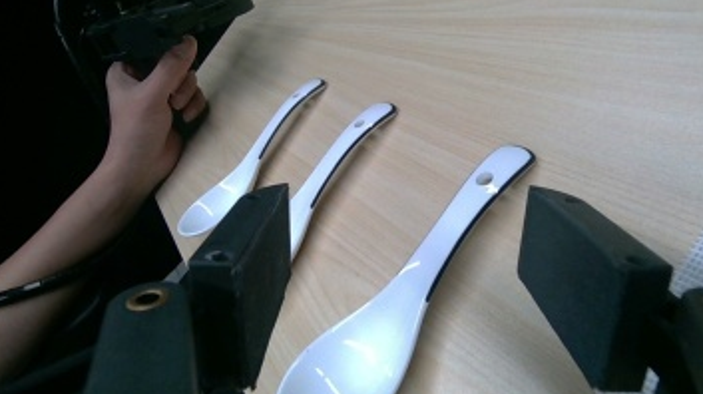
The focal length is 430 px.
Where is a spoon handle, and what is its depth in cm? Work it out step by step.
Position in the image: (506, 164)
Endpoints: (410, 289), (517, 148)
Size in pixels = sqrt((517 - 410)^2 + (289 - 148)^2) = 177 px
Real size: about 6.7 cm
Depth = focal length * real size / size in pixels = 430 * 6.7 / 177 = 16.3 cm
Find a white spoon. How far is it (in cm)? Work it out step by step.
Position in the image: (208, 209)
Endpoints: (186, 236), (324, 82)
Size in pixels = sqrt((324 - 186)^2 + (236 - 82)^2) = 207 px
Real size: about 13.0 cm
Depth = focal length * real size / size in pixels = 430 * 13.0 / 207 = 27.0 cm
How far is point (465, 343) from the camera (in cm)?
14.6
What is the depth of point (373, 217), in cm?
20.2
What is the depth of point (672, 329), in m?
0.064
